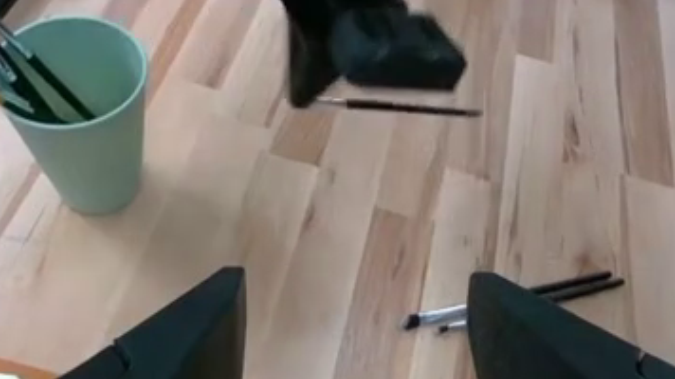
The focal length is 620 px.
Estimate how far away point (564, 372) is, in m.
0.073
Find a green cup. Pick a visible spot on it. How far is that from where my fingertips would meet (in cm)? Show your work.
Where the fingertips would meet: at (362, 309), depth ≈ 11.0 cm
Green cup: at (88, 150), depth ≈ 33.3 cm
Forward = object depth − fingertip depth = 33.3 − 11.0 = 22.3 cm
Right of the fingertips ≈ -12.8 cm
Down from the fingertips ≈ -4.7 cm
Straight-line distance = √(forward² + right² + down²) = √(22.3² + (-12.8)² + (-4.7)²) = 26.1 cm
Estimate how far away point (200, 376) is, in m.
0.077
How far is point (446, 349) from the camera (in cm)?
37.8
